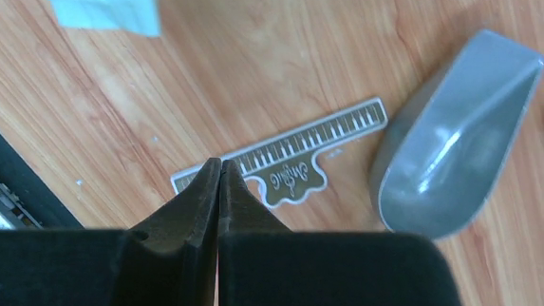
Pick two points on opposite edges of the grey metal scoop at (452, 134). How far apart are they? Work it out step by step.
Actual size ≈ 7.5 cm
Edge pixels: (399, 112), (505, 157)
Size in the image = √((505 - 399)² + (157 - 112)²) = 115 px
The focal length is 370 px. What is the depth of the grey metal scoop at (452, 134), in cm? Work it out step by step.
Depth = focal length × actual size / size in the image = 370 × 7.5 / 115 = 24.1 cm
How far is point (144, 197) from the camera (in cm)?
25.4
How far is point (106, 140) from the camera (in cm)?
23.5
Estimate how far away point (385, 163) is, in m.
0.234
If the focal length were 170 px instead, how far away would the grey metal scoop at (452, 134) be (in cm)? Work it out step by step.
Depth = focal length × actual size / size in the image = 170 × 7.5 / 115 = 11.1 cm
